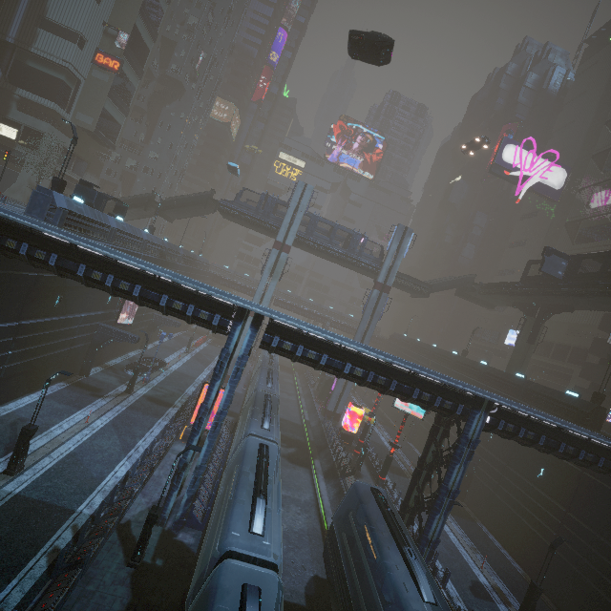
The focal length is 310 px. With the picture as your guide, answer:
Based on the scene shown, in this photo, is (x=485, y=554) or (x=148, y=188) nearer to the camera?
(x=485, y=554)

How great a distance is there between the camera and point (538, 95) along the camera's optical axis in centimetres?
7200

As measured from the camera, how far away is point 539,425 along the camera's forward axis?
1694 cm

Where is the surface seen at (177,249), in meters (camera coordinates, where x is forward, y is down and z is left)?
(40.81, -7.46, 17.15)

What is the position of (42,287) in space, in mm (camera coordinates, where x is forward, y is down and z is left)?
(19406, -1122, 16708)

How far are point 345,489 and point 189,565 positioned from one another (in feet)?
47.5

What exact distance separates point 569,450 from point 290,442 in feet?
75.9

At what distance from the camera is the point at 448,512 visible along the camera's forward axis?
669 inches

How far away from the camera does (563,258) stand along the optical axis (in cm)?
3011

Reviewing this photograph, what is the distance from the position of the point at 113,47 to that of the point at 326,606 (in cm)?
6143

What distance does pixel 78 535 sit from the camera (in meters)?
13.6

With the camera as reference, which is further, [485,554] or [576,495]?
[485,554]

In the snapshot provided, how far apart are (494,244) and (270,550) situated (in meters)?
77.2

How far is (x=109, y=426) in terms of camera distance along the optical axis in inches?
859

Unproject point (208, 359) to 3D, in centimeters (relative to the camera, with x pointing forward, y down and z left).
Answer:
(4581, 809, 1453)

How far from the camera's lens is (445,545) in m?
23.1

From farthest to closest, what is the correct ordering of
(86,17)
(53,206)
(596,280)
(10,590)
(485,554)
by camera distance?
(86,17), (596,280), (485,554), (53,206), (10,590)

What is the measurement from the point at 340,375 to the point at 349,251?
2688cm

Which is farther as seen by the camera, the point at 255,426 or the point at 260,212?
the point at 260,212

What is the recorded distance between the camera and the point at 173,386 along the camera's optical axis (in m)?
32.2

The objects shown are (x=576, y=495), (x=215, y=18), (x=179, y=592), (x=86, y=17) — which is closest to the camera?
(x=179, y=592)

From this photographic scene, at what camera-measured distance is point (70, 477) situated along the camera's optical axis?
1638cm

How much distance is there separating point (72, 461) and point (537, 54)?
118m
